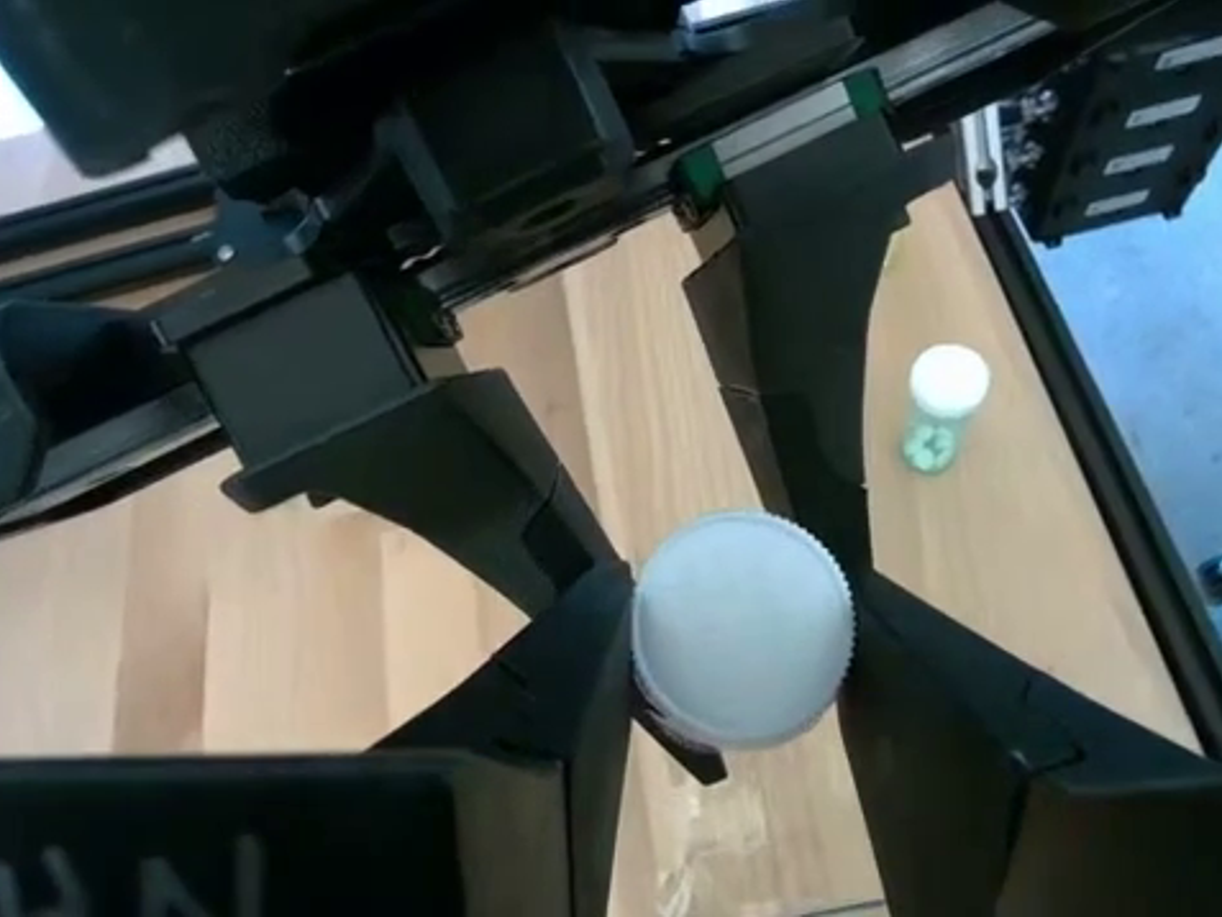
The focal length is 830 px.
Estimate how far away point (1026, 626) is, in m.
0.313
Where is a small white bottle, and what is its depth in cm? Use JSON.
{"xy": [951, 370], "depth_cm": 29.3}
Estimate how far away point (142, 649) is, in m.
0.416
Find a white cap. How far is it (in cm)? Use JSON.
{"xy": [741, 610], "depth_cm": 9.8}
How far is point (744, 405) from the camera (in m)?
0.120
